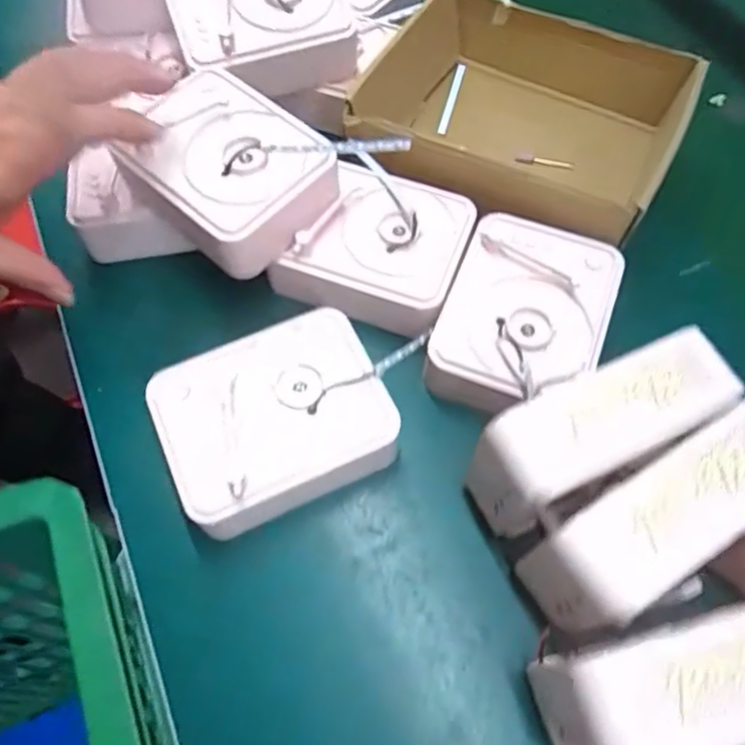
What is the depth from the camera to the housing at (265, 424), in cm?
36.4
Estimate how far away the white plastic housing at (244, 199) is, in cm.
39.5
